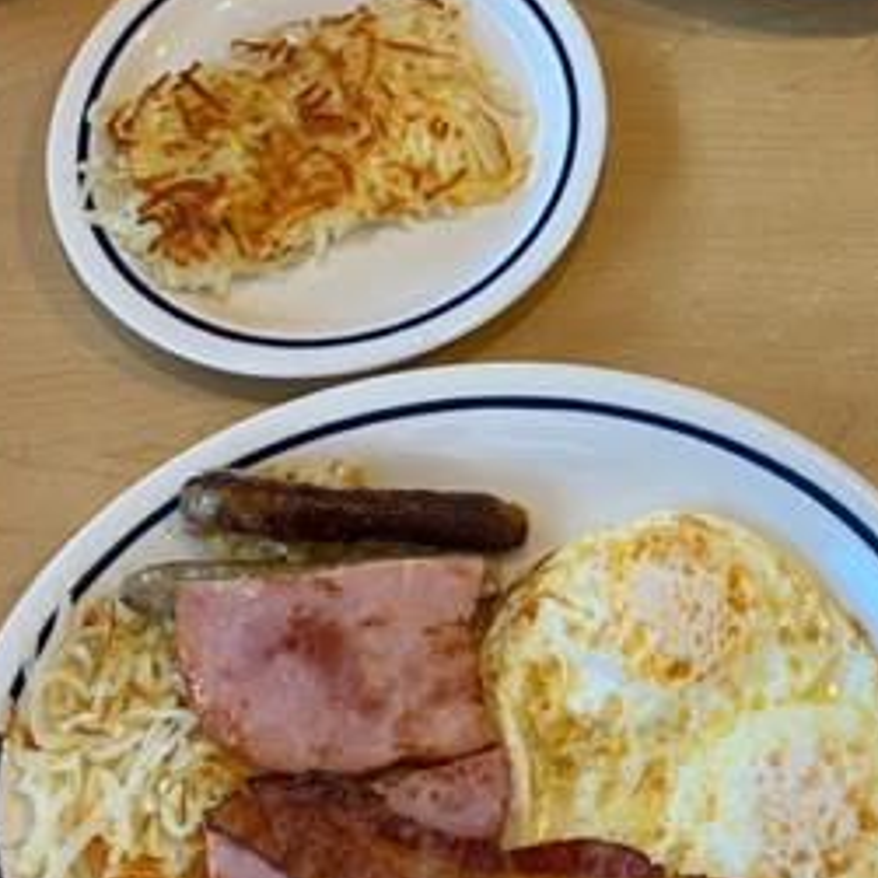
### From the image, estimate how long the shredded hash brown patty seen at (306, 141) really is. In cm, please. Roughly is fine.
13

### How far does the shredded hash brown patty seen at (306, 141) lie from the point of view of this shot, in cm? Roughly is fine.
82

